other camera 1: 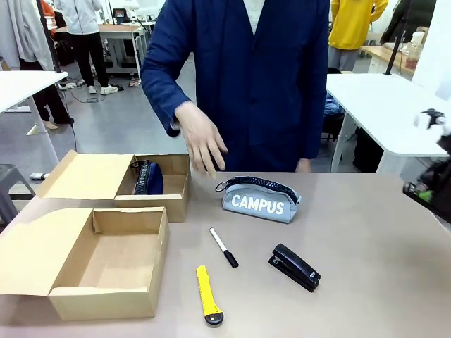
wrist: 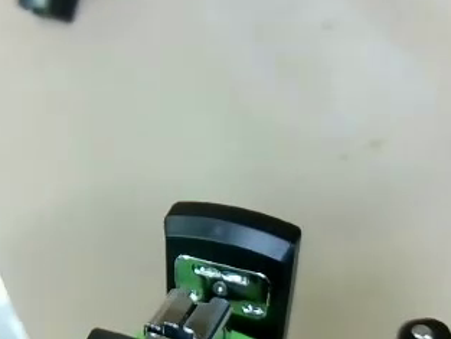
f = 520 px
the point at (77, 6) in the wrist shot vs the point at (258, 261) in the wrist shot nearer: the point at (258, 261) in the wrist shot
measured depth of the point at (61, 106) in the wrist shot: 348 millimeters
